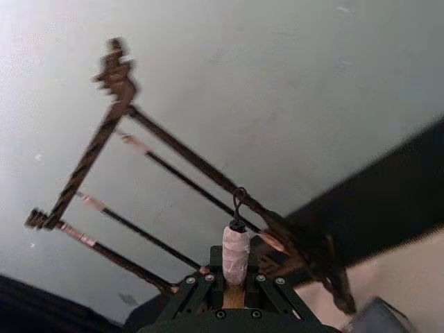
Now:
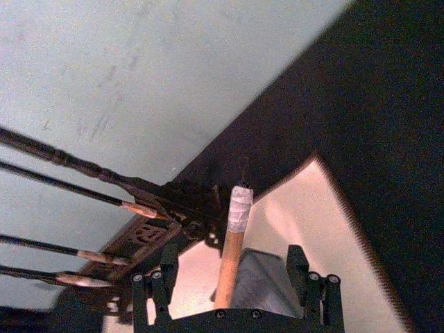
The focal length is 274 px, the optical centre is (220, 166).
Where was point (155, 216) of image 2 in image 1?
[282, 249]
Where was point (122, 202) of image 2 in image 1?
[259, 230]
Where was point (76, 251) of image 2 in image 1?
[200, 267]
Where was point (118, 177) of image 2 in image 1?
[262, 208]
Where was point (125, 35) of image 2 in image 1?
[274, 98]
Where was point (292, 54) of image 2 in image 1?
[418, 127]
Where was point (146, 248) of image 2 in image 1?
hidden
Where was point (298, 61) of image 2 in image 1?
[426, 134]
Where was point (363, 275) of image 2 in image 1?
out of view
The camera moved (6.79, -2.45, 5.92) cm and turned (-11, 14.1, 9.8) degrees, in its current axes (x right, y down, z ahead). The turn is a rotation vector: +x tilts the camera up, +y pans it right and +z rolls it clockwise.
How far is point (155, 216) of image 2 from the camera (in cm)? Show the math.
In image 1: (282, 249)
Lens distortion: small
Corrected for the turn = (282, 249) rotated by (11, -14.1, -9.8) degrees = (221, 187)
Parallax in x = 221 - 155 = 66 px
Pixels from centre = 221 - 220 = 1 px
Depth = (focal length * move right - pixels from centre * move ahead) / parallax = (274 * 6.79 - 1 * 5.92) / 66 = (1860.46 - 5.92) / 66 = 1854.54 / 66 = 28.1 cm
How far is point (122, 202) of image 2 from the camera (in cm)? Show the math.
In image 1: (259, 230)
Lens distortion: small
Corrected for the turn = (259, 230) rotated by (11, -14.1, -9.8) degrees = (197, 174)
Parallax in x = 197 - 122 = 75 px
Pixels from centre = 197 - 220 = -23 px
Depth = (focal length * move right - pixels from centre * move ahead) / parallax = (274 * 6.79 - (-23) * 5.92) / 75 = (1860.46 - (-136.16)) / 75 = 1996.62 / 75 = 26.6 cm
